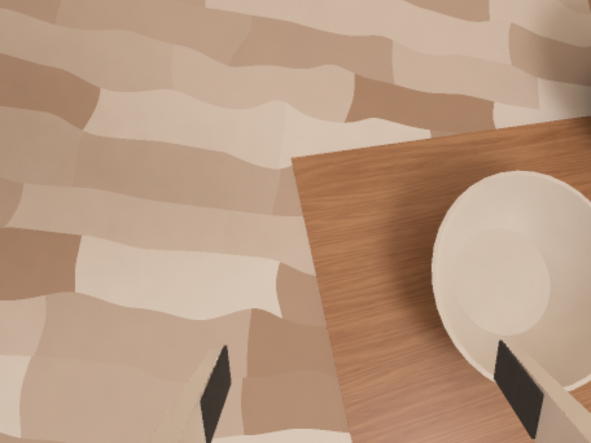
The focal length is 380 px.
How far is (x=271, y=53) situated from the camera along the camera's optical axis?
278mm

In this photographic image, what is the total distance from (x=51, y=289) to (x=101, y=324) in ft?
0.114

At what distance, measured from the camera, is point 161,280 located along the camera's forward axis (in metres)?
0.238

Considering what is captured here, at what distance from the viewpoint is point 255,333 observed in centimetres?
23.7

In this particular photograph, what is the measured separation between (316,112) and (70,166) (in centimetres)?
16.1

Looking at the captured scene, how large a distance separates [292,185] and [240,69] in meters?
0.090

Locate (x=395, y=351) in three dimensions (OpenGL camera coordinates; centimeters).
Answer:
(6.7, -8.6, -24.2)

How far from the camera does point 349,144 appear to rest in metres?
0.270

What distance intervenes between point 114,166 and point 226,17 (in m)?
0.131

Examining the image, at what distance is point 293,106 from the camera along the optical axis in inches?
10.69

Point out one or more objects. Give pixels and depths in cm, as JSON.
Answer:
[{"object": "bowl", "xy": [532, 276], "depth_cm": 25.9}]

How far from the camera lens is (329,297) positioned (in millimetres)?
245

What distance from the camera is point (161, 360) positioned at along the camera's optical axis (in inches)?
9.00

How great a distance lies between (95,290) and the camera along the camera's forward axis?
23.3cm

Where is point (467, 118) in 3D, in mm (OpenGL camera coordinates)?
(133, 80, -285)
